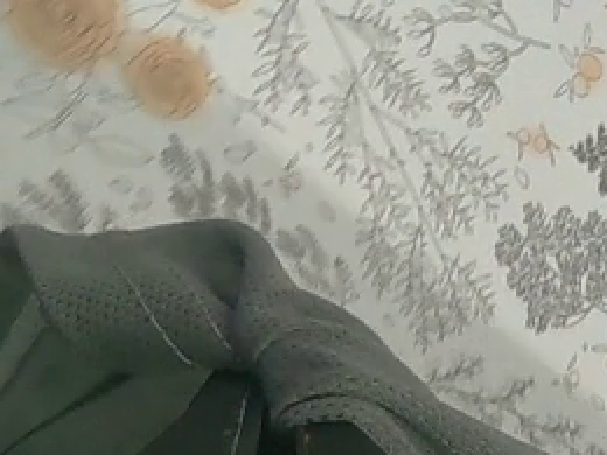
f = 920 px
Q1. What is the depth value of the spot at pixel 372,299 in centimeters? Number only.
A1. 33.8

Q2. What distance separates the spot at pixel 257,173 from the camera in centimeters? Number only.
A2. 32.2

Q3. I'd like to know the distance between the spot at pixel 346,138 and the spot at pixel 113,117. Use centimeters. Number only.
A3. 8.6

Q4. Would the spot at pixel 113,117 be farther from the viewpoint than the spot at pixel 475,50?
A4. No.

Q5. Distance of the spot at pixel 346,138 from the lens in centimeters? Number only.
A5. 33.8

